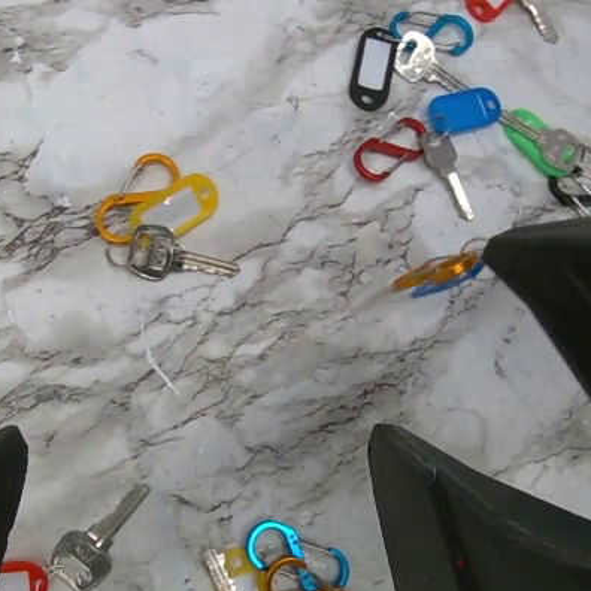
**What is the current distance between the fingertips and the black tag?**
Roughly 10.1 in

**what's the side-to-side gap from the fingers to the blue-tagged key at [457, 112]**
Right: 5.4 in

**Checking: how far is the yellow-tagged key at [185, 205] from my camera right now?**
Roughly 10.9 in

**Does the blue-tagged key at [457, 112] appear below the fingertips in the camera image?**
No

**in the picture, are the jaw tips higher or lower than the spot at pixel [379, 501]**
Higher

